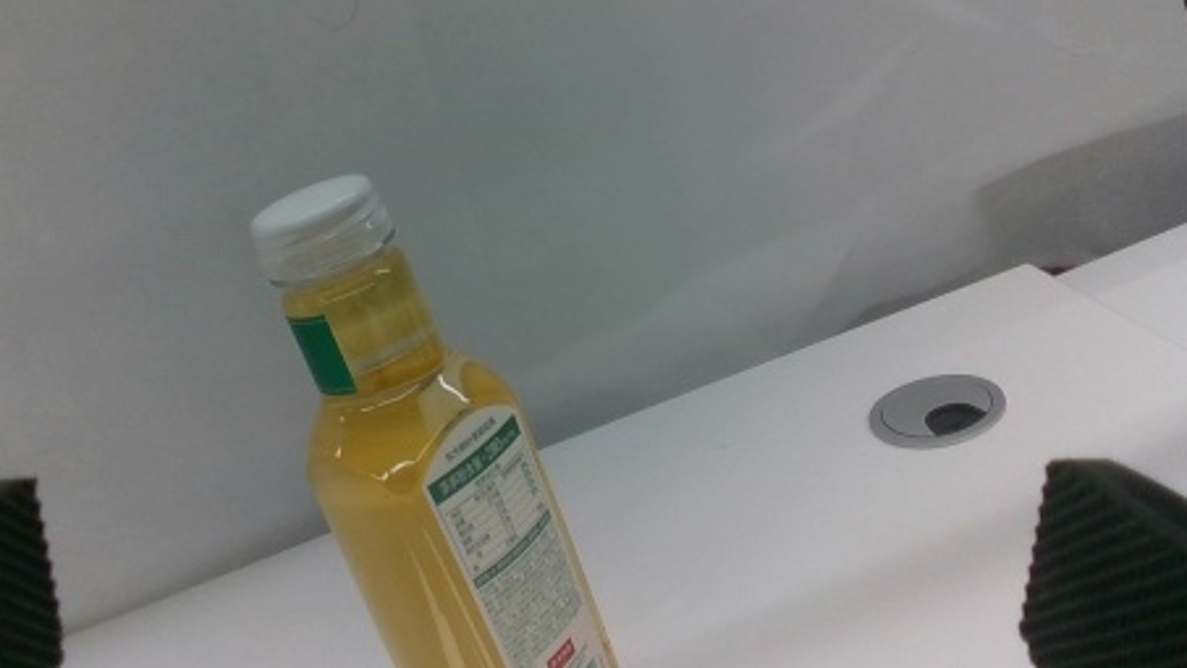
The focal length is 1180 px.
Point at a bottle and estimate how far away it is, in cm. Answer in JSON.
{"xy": [428, 475], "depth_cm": 34.4}
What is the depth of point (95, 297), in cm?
56.1
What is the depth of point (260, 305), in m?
0.58
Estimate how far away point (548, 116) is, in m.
0.58
